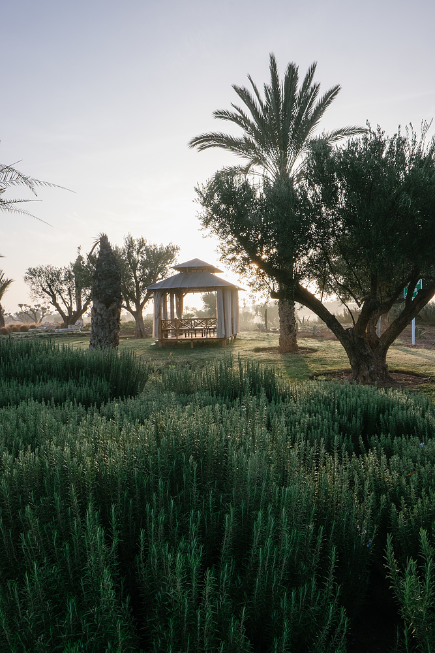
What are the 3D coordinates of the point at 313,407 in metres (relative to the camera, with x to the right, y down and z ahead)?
(1.03, 0.87, 4.14)

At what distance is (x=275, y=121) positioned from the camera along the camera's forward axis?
42.8 ft

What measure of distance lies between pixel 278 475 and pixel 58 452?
1.20m

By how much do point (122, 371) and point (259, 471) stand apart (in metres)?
4.89

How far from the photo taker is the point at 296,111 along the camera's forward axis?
42.4ft

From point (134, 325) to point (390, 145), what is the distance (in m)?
27.7

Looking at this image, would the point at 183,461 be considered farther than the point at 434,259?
No

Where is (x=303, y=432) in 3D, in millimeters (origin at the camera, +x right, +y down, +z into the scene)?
(707, 870, 3164)

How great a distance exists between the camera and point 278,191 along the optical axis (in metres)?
8.75

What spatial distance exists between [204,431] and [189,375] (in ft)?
11.0

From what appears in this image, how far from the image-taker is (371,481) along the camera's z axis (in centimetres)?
230

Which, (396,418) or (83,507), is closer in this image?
(83,507)

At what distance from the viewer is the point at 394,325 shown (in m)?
9.05

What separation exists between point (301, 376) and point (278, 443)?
7.25 metres

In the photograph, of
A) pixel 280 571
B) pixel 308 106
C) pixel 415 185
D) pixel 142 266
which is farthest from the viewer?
pixel 142 266

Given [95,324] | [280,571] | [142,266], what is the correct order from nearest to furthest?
1. [280,571]
2. [95,324]
3. [142,266]

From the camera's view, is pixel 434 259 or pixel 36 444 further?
pixel 434 259

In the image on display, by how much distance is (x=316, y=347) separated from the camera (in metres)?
16.5

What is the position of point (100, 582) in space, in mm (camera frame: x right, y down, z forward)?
(-389, 847, 1278)

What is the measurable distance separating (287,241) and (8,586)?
780cm

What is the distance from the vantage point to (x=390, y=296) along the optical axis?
31.6 ft

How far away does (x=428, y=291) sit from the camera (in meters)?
8.95

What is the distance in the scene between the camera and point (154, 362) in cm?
1240
